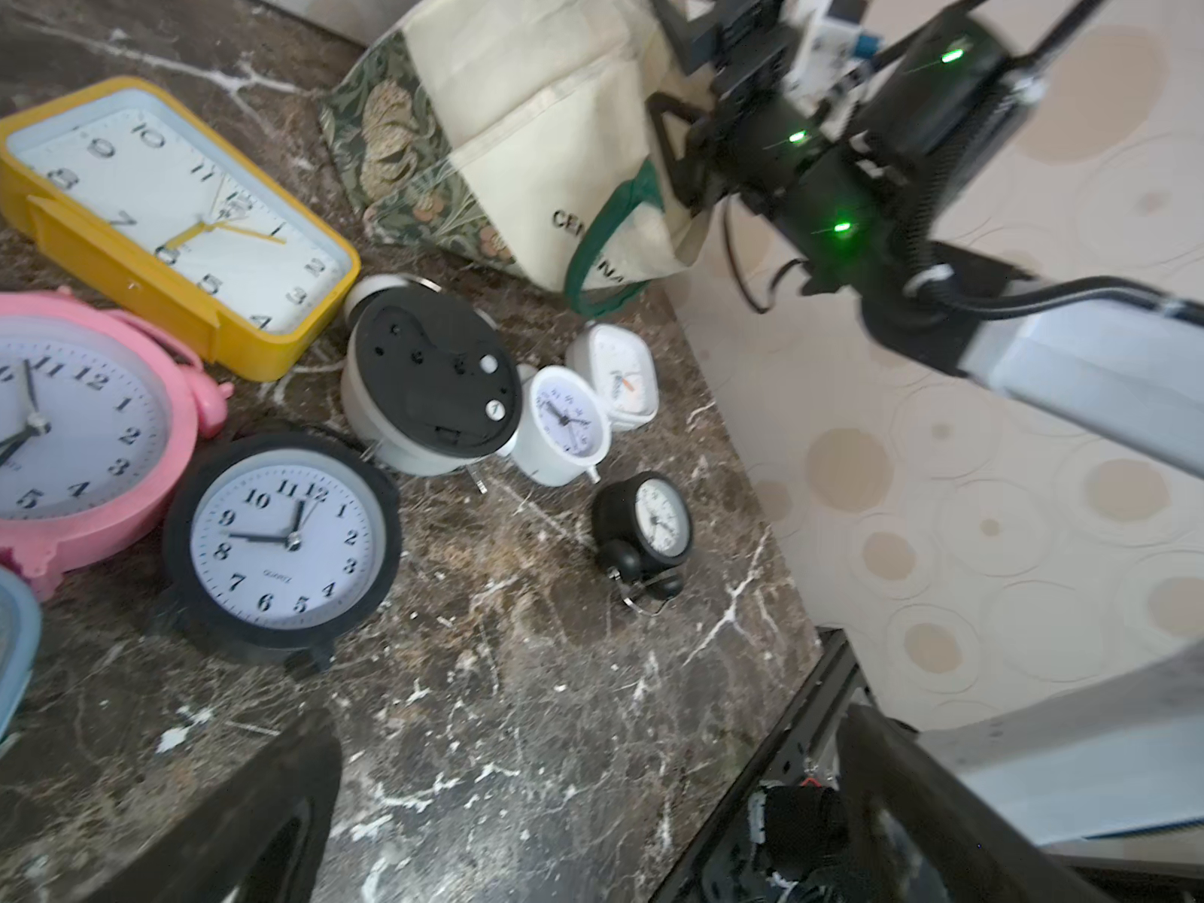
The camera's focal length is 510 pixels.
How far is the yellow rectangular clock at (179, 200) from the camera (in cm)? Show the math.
Actual size ≈ 11.0 cm
Edges: (105, 295), (225, 142)
Apparent size = √((225 - 105)² + (295 - 142)²) = 194 px
Distance = focal length × actual size / apparent size = 510 × 11.0 / 194 = 28.9 cm
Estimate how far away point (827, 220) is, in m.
0.302
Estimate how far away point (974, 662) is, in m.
0.588
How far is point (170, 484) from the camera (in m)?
0.222
